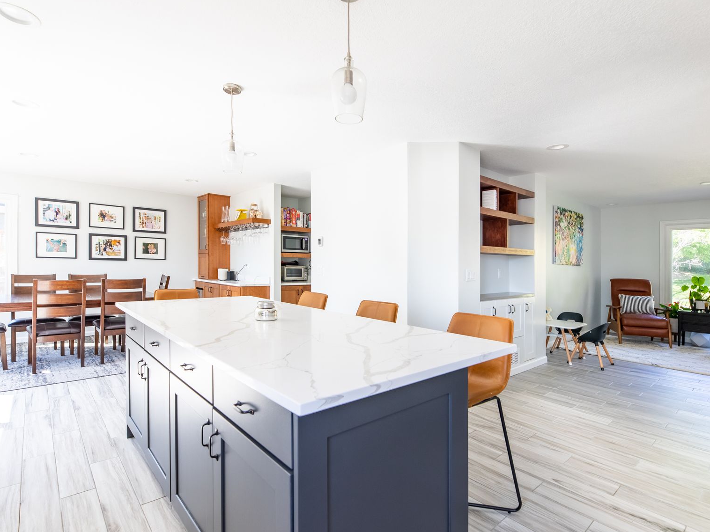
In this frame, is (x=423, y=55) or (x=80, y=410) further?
(x=80, y=410)

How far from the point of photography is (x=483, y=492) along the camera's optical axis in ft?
6.37

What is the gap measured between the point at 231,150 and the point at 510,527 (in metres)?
2.53

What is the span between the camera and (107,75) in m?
2.29

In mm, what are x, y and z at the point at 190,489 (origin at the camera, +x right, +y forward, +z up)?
(-650, 1465, -879)

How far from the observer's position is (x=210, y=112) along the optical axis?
9.50 ft

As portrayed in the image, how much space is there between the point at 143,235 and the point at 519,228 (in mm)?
5531

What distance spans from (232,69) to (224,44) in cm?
26

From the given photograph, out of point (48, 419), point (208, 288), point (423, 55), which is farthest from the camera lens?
point (208, 288)

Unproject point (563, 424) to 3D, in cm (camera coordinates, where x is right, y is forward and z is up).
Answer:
(152, 283, -116)

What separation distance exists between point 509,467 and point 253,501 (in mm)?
1727

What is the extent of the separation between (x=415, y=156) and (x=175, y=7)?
7.91 feet

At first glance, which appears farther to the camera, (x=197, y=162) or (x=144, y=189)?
(x=144, y=189)

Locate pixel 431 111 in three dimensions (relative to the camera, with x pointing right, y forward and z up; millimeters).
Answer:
(562, 2885, 1153)

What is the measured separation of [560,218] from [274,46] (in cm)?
545

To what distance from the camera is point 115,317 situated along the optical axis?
449 cm

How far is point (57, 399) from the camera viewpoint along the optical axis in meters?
3.03

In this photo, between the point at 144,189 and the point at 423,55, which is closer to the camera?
the point at 423,55

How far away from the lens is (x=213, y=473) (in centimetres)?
126

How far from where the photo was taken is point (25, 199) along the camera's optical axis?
4.99 m

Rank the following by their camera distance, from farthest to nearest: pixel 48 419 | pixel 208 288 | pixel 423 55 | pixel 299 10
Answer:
1. pixel 208 288
2. pixel 48 419
3. pixel 423 55
4. pixel 299 10

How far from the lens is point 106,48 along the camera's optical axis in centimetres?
201

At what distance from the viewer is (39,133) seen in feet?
11.0
